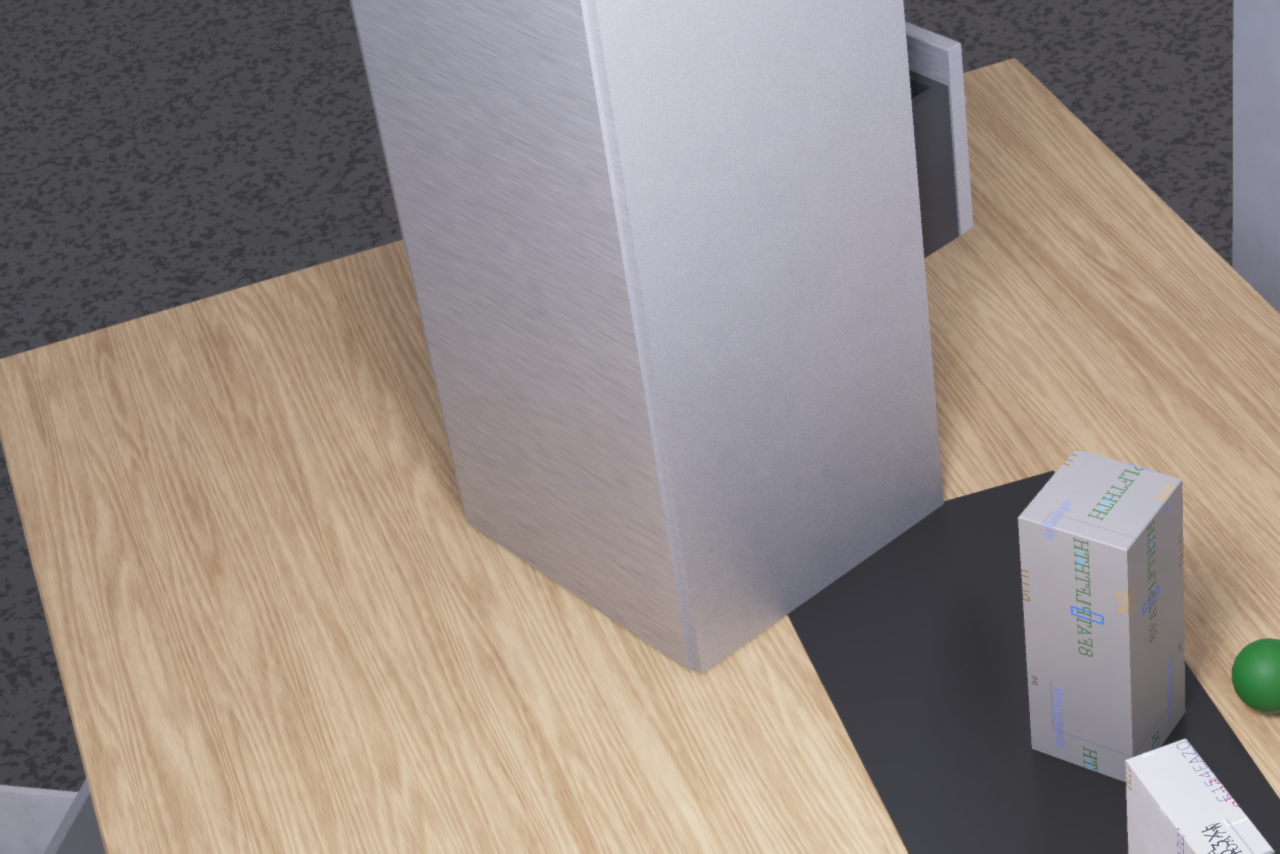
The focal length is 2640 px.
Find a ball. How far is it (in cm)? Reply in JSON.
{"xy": [1258, 675], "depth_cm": 161.6}
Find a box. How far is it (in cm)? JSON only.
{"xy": [1104, 611], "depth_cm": 153.3}
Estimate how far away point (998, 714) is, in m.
1.67
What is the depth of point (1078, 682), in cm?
158.1
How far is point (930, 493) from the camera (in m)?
1.83
